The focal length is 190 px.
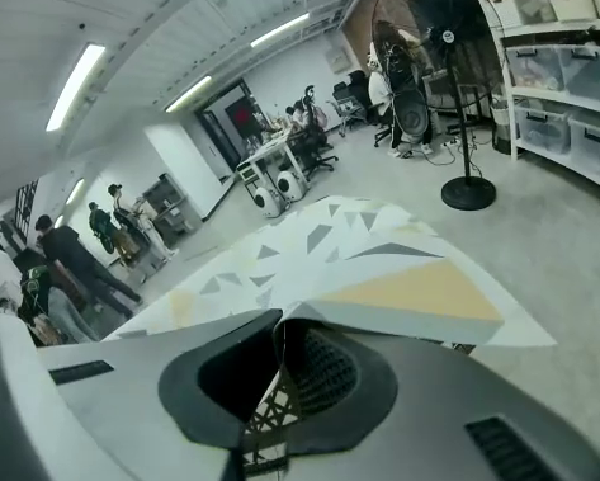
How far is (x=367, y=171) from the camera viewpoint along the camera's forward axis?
7.382ft

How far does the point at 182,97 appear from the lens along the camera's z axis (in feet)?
9.067

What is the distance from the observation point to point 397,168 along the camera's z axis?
1.970 metres

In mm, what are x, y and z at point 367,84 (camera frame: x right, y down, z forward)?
(1102, -2360, 2327)

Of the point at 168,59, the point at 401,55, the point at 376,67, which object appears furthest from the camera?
the point at 168,59

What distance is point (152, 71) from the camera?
74.47 inches

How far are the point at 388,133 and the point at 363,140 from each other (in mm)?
553

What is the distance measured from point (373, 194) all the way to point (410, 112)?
0.933 meters

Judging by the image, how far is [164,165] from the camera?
316.0cm

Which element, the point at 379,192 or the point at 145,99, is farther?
the point at 145,99

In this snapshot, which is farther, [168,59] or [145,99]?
[145,99]

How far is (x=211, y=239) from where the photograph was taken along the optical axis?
2.931m

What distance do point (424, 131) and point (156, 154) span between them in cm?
444.7

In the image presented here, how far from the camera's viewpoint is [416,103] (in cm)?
145.6

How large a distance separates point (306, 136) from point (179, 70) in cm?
294.1

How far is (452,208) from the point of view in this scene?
1224 mm

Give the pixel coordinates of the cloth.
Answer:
(383,267)

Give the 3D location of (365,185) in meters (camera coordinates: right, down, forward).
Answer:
(0.737, -0.589, 2.017)
